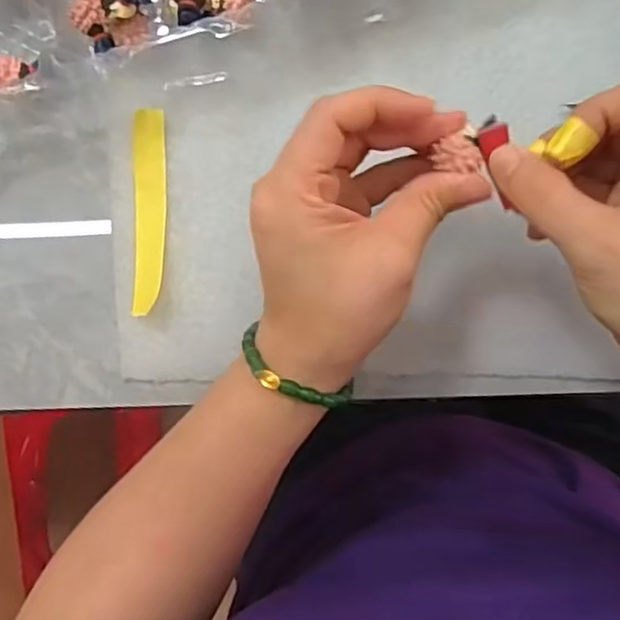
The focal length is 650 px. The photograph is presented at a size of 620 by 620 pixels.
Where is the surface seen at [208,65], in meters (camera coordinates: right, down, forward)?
(-0.051, -0.126, 0.327)

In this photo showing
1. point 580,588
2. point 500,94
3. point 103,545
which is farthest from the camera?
point 500,94

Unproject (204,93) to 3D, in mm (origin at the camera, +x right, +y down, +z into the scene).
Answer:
(-54, -112, 330)

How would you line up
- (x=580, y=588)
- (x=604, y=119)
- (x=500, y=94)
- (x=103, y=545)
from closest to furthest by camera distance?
1. (x=604, y=119)
2. (x=580, y=588)
3. (x=103, y=545)
4. (x=500, y=94)

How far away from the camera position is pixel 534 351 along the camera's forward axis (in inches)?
12.72

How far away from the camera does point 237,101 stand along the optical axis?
0.33 m

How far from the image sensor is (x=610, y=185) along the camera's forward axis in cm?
25.3

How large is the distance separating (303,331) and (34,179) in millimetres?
188

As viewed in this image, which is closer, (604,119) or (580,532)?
(604,119)

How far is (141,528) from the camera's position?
278 mm

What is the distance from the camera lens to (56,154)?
33.7 cm

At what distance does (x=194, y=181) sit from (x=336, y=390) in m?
0.14

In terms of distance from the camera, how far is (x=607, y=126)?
22.1cm

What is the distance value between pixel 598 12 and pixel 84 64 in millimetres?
264

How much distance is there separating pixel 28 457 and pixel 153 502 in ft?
1.76

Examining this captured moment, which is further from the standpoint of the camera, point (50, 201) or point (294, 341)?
point (50, 201)

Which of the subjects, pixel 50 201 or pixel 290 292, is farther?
pixel 50 201

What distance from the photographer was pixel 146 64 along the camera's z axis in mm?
325

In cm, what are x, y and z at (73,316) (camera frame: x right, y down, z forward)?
(-11.9, 0.2, 34.2)

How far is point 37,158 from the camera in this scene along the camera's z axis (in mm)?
340

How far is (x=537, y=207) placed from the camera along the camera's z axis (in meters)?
0.23

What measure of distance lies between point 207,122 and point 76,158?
0.228 ft
